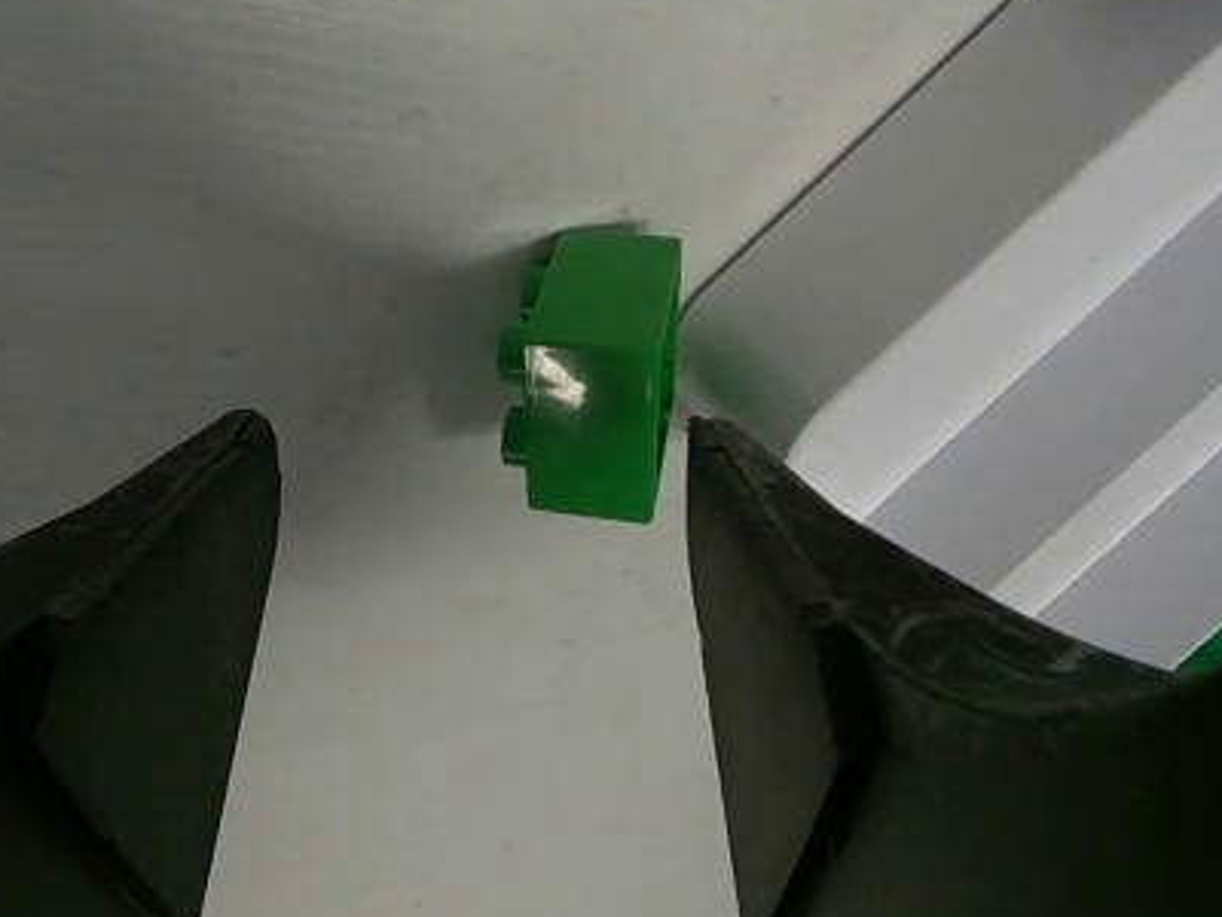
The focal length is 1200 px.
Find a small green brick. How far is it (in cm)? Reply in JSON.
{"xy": [600, 371], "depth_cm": 16.6}
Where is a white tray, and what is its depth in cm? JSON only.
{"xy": [1189, 267], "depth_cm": 24.2}
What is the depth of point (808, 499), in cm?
11.1
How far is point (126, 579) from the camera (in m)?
0.093
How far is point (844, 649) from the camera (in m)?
0.078
